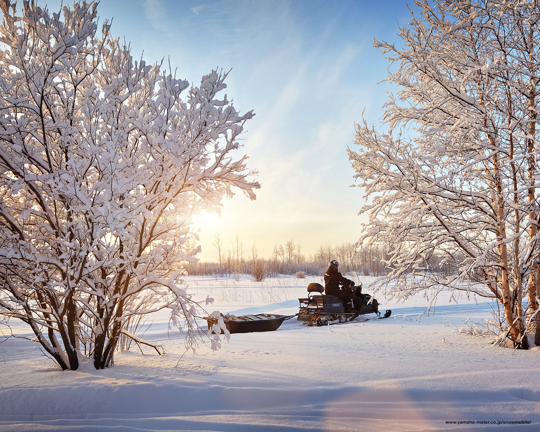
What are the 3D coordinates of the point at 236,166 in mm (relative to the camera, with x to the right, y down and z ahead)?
(-405, -595, 3971)

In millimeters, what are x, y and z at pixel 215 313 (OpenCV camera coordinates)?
(-635, 1130, 3875)

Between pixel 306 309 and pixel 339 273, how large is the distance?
143 cm

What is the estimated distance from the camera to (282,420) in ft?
9.04

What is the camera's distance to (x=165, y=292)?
155 inches

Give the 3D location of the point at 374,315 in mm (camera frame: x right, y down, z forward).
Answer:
(3250, 3094, 10336)

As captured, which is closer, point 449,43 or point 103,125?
point 103,125

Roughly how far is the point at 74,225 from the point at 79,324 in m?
1.66

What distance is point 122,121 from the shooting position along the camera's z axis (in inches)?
155

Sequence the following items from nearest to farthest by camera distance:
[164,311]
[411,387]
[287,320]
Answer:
[411,387], [287,320], [164,311]

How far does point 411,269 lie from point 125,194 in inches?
192

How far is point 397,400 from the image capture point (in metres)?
3.06

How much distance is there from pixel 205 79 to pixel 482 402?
13.7 ft

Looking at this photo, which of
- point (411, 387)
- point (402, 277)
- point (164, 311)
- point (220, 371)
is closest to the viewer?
point (411, 387)

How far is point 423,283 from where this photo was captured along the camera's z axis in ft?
18.3

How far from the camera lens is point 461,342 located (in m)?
5.46

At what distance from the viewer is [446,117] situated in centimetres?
578

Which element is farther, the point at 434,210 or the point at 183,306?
the point at 434,210

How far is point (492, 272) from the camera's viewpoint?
5379 millimetres

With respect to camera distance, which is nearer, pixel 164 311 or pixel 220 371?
pixel 220 371

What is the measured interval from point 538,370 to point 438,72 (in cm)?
425

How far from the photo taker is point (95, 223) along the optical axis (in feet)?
10.8

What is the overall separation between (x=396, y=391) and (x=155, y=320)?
8.18 meters
